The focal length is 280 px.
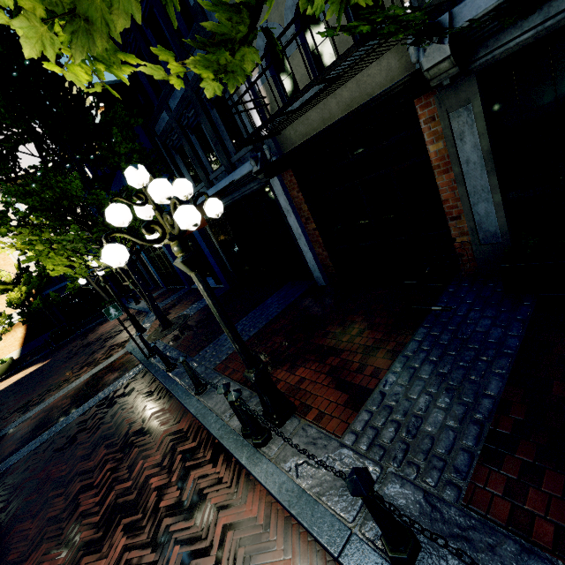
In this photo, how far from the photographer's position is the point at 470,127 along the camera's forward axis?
12.9ft

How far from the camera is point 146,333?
11.7 metres

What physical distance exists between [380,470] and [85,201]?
9.17m

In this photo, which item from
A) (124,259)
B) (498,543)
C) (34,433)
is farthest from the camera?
(34,433)

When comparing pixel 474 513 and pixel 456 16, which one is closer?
pixel 474 513

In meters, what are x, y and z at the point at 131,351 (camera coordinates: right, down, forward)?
(-5.43, 2.50, 10.20)

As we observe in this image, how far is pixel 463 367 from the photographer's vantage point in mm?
3438

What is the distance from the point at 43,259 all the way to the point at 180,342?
5248 mm

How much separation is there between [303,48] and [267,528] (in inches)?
289

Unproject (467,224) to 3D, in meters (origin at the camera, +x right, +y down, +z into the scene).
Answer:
(2.98, -0.93, 4.56)

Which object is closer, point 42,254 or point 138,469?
point 138,469

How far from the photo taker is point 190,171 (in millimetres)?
10320

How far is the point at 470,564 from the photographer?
155 centimetres

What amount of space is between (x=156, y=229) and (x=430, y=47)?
4015 millimetres

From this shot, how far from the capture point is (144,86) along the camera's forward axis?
32.7 ft

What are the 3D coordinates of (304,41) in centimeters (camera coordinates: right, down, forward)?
(40, -448, 526)

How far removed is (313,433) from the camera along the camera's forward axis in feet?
11.7

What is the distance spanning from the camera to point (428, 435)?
2.90 m

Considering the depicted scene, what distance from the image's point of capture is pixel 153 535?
347 centimetres

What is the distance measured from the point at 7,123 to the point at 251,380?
891 centimetres

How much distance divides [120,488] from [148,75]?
11509 mm

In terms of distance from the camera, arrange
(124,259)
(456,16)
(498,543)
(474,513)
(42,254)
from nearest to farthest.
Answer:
(498,543) < (474,513) < (124,259) < (456,16) < (42,254)

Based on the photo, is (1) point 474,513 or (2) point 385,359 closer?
(1) point 474,513
